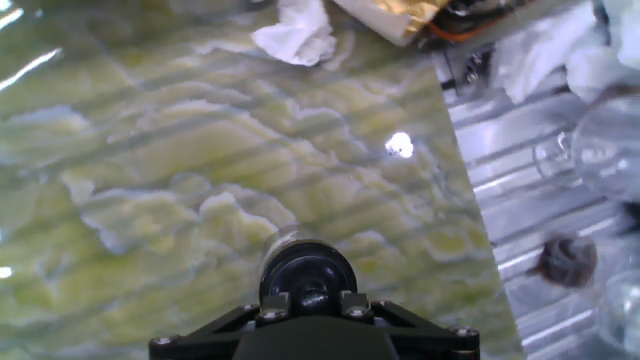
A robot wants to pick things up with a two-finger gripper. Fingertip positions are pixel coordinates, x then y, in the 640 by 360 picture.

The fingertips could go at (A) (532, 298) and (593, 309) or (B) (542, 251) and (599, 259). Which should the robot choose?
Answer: B

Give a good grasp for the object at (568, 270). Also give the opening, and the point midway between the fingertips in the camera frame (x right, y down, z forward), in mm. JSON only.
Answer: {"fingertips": [[564, 231], [580, 298]], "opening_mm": 65, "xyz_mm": [229, 82, 416]}

